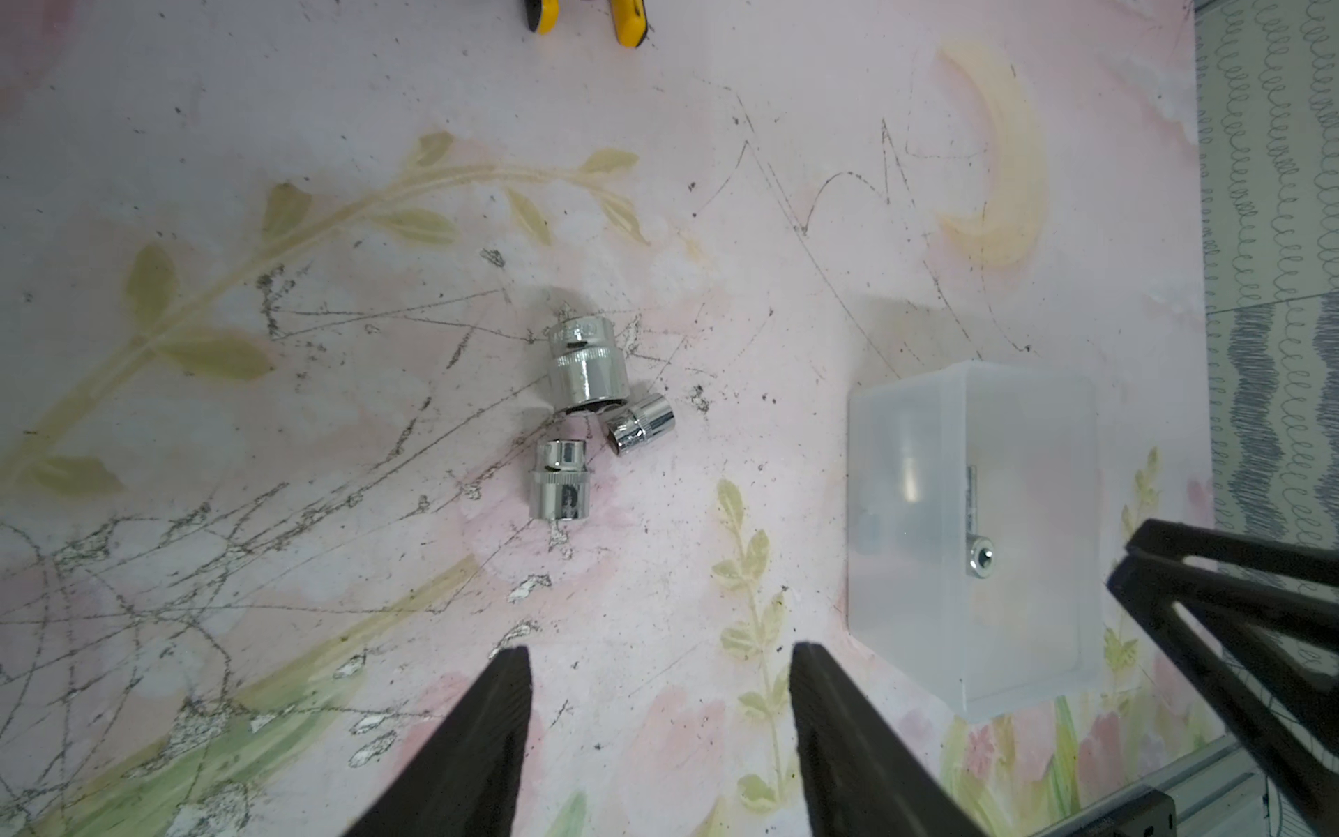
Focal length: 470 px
The chrome socket at (588, 370) has a width of 29 mm.
